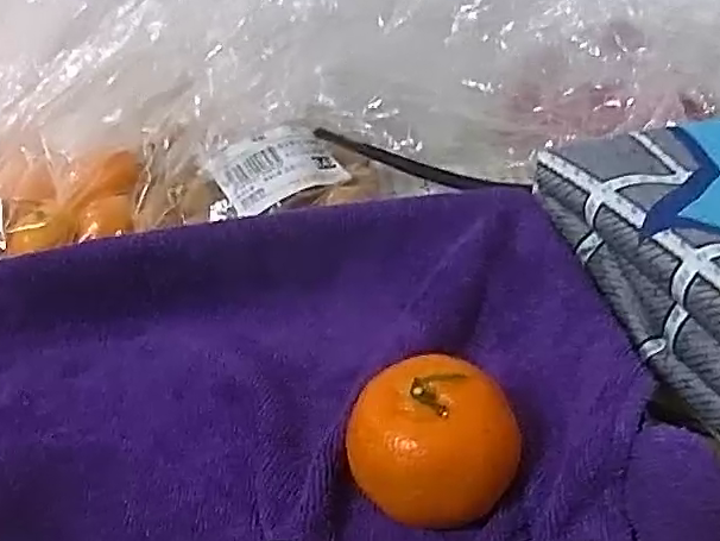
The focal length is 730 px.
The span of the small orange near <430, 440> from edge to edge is 4.2cm.
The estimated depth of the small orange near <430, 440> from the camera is 16.4cm.
